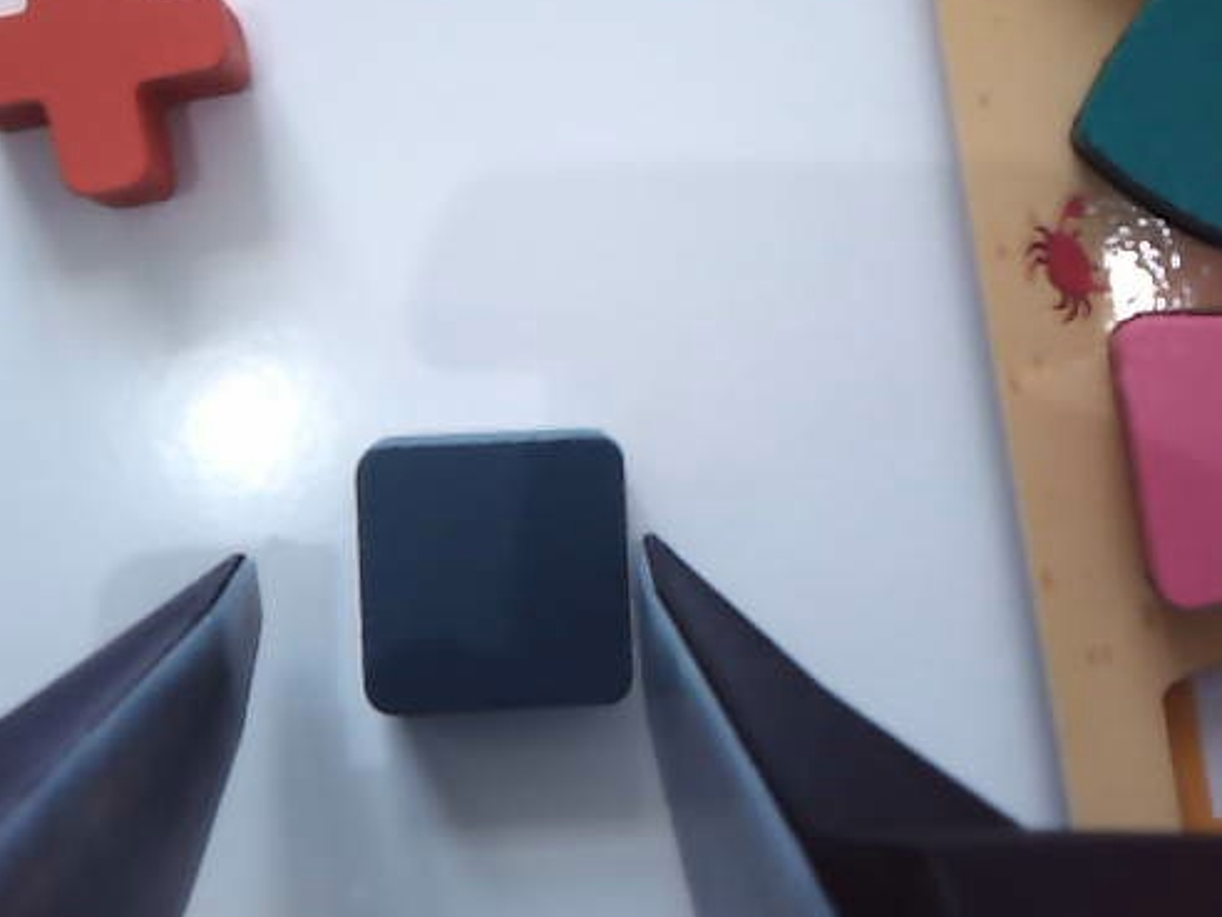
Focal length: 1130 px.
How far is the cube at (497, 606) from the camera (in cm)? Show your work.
Real size ≈ 3.6 cm
Edge pixels: (491, 433), (501, 711)
Apparent size = √((501 − 491)² + (711 − 433)²) = 278 px
Distance from the camera = focal length × real size ÷ apparent size = 1130 × 3.6 ÷ 278 = 14.6 cm
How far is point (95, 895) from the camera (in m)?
0.086
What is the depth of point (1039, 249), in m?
0.145
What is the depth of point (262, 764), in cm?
15.9
